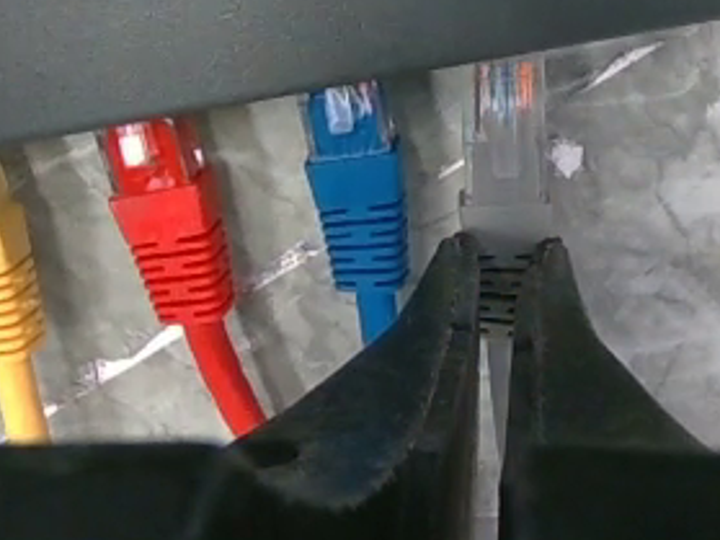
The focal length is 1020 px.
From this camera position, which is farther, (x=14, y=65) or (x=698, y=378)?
(x=698, y=378)

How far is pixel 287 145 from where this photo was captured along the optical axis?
16.3 centimetres

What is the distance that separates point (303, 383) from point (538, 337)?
81 millimetres

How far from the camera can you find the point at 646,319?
0.17 m

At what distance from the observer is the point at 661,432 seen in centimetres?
8.1

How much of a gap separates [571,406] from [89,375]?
11.5 cm

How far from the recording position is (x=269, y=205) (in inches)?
6.59

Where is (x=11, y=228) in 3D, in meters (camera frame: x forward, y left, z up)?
(0.161, 0.050, 0.007)

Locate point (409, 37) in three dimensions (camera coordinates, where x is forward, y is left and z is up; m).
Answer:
(0.129, -0.006, 0.030)

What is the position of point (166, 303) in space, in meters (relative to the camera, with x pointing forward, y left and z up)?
(0.161, 0.028, -0.005)

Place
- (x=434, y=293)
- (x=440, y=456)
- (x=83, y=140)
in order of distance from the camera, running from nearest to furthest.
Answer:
(x=440, y=456), (x=434, y=293), (x=83, y=140)

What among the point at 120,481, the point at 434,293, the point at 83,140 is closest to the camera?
the point at 120,481

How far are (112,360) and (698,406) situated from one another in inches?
3.93

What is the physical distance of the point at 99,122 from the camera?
0.454ft

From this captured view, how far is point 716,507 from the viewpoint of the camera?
33 mm

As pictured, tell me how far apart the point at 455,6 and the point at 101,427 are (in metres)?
0.10

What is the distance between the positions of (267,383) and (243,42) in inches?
2.69

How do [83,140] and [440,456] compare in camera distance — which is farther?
[83,140]

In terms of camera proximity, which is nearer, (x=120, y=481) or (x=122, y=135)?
(x=120, y=481)

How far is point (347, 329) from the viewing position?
0.574ft

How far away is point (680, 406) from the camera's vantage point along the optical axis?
0.573 feet

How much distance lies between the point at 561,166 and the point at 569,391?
76 millimetres

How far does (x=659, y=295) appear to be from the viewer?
167 millimetres
